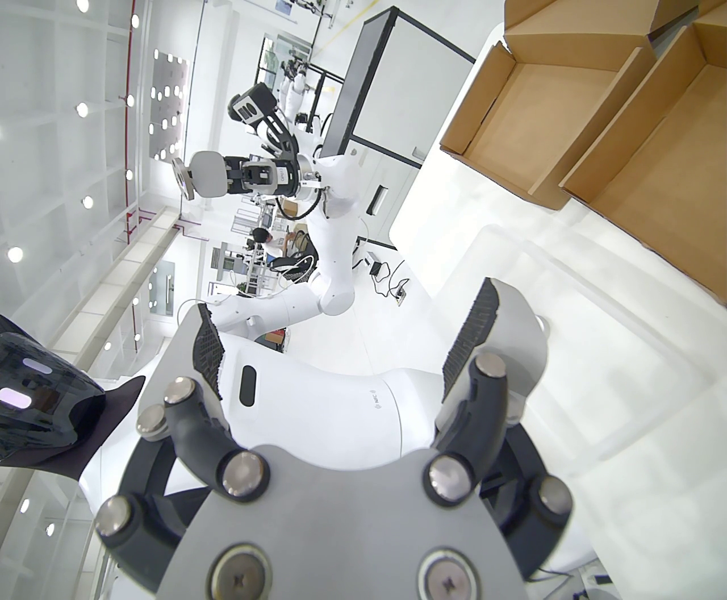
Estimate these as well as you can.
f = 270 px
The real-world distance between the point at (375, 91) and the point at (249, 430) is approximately 1.0 m.
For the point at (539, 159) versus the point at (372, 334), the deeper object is the point at (372, 334).
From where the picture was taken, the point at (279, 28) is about 3.6 m away.
